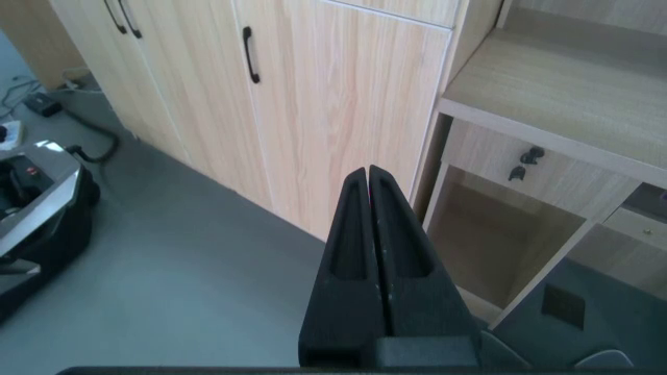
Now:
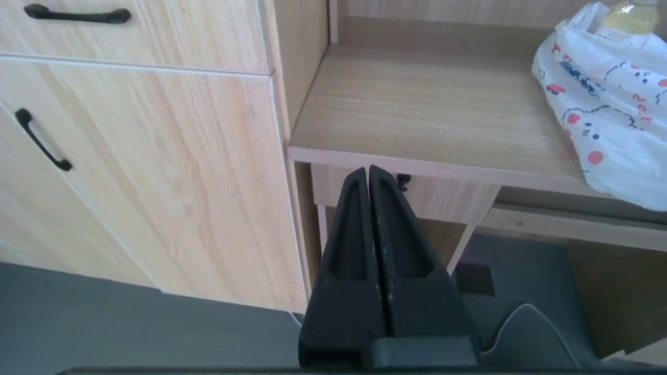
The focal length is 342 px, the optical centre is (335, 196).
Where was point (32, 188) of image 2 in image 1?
[222, 93]
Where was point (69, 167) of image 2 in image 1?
[257, 80]
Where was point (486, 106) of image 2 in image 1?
[647, 109]
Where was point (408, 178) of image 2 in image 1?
[541, 152]
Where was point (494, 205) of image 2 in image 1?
[624, 205]
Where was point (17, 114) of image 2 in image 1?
[243, 30]
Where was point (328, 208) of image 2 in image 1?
[450, 168]
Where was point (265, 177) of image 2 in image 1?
[408, 123]
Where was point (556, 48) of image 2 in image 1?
out of view
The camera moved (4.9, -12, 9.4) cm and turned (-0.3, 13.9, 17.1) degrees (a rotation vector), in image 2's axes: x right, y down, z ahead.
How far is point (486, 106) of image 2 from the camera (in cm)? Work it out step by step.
Same point in image 1: (647, 109)
Lens distortion: small
With the camera's turn undone = (647, 109) rotated by (0.3, -13.9, -17.1) degrees = (490, 57)
Disparity in y = 57 - 106 = -49 px
Pixels from centre = 57 - 196 = -139 px
Depth = (focal length * move down - pixels from centre * move ahead) / disparity = (342 * (-12) - (-139) * 9.4) / (-49) = (-4104 - (-1306.6)) / (-49) = -2797.4 / (-49) = 57.1 cm
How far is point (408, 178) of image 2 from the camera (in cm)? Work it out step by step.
Same point in image 1: (541, 152)
Lens distortion: small
With the camera's turn undone = (541, 152) rotated by (0.3, -13.9, -17.1) degrees = (423, 113)
Disparity in y = 113 - 178 = -65 px
Pixels from centre = 113 - 196 = -83 px
Depth = (focal length * move down - pixels from centre * move ahead) / disparity = (342 * (-12) - (-83) * 9.4) / (-65) = (-4104 - (-780.2)) / (-65) = -3323.8 / (-65) = 51.1 cm
